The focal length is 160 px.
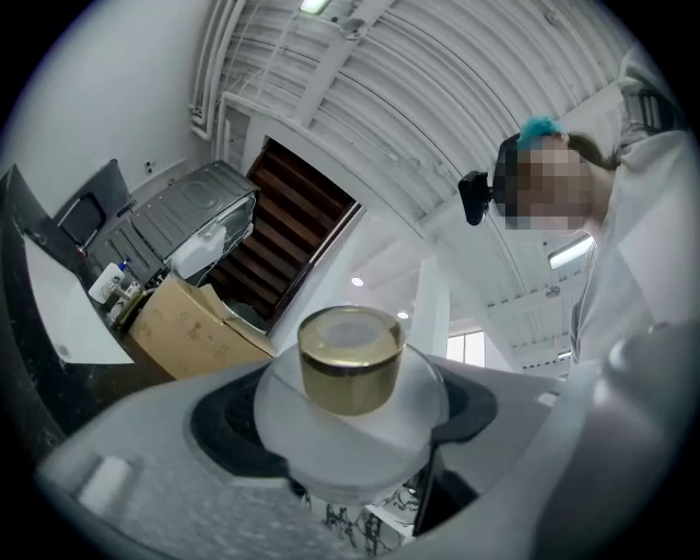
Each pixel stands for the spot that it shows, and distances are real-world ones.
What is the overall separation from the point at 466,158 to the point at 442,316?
4.927 feet

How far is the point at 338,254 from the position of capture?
127.9cm

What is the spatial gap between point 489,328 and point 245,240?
4.217 metres

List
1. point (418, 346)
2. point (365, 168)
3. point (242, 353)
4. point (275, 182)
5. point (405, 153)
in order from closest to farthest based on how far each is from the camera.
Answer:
point (242, 353), point (418, 346), point (405, 153), point (365, 168), point (275, 182)

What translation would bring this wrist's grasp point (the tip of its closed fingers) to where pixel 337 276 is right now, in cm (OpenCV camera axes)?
(-9.1, -6.7, 106.1)

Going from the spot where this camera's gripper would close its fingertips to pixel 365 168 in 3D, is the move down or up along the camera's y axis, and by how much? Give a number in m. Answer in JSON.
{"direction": "up", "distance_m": 1.192}

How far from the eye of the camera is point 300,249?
214.9 cm

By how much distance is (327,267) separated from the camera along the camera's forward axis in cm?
127.8

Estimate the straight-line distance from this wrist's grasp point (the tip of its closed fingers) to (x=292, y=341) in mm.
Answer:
840

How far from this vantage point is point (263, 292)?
90.99 inches

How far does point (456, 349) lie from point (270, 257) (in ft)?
25.239

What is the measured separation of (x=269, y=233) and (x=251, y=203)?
0.860 metres

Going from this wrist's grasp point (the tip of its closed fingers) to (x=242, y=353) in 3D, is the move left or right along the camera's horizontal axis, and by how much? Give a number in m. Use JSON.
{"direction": "left", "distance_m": 0.391}

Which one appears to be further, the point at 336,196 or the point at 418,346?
the point at 336,196

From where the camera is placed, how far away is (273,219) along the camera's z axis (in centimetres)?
192.0

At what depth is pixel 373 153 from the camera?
1462 mm

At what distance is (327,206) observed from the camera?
1.897 m

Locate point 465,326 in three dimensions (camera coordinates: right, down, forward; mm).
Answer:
(4922, 2056, 6020)

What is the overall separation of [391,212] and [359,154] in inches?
28.19

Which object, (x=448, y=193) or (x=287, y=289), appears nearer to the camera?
(x=448, y=193)

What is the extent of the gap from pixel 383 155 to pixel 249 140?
5.158 feet

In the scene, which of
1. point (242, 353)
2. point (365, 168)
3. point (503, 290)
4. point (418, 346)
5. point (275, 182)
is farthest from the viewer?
point (503, 290)

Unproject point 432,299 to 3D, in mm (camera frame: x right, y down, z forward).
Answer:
(763, 193, 1411)

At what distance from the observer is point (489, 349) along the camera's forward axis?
5044mm

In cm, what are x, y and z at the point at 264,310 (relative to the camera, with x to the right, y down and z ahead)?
(-134.7, 50.9, 243.1)

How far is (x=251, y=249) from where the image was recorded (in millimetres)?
2068

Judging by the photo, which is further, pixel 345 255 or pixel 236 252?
pixel 236 252
